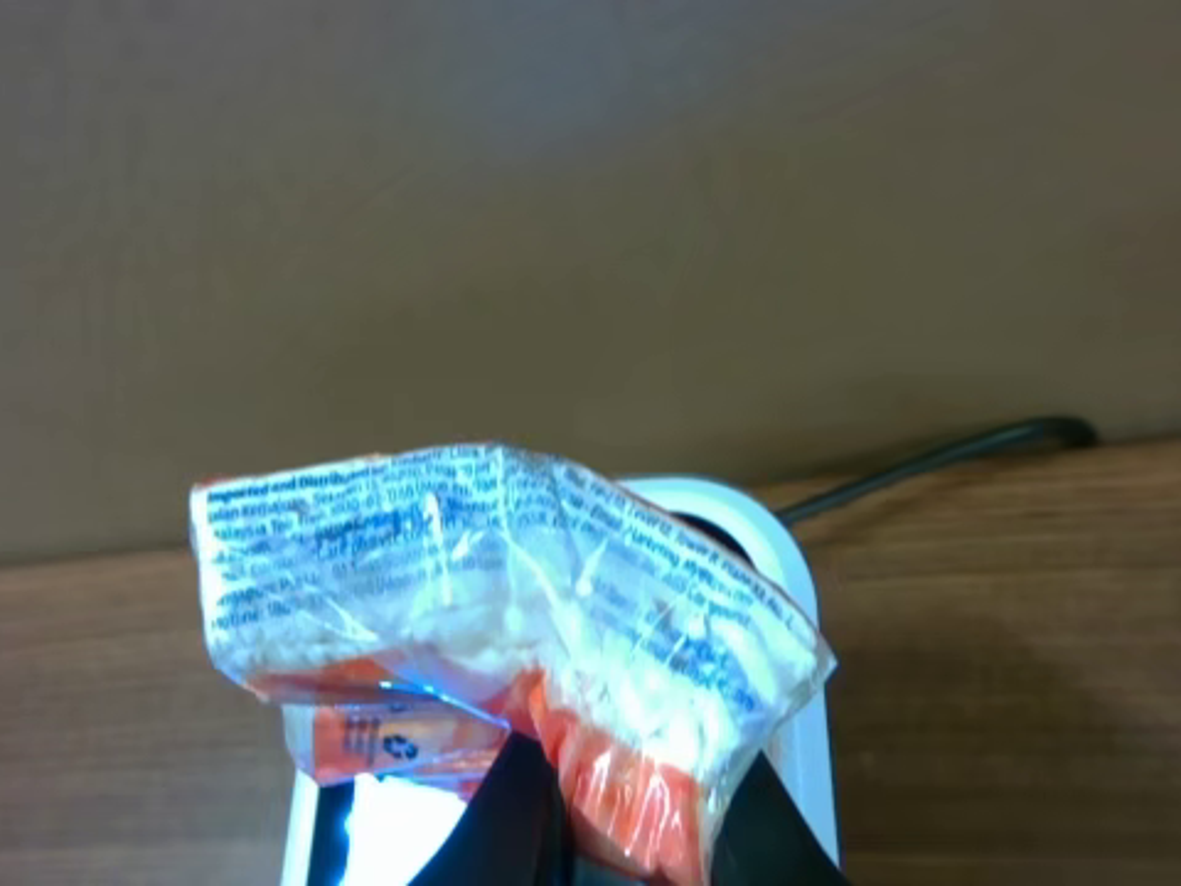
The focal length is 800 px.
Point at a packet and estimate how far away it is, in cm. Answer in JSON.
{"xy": [456, 574], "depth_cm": 8.2}
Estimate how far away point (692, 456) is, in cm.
23.6
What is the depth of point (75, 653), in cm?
27.2
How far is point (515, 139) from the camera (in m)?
0.155
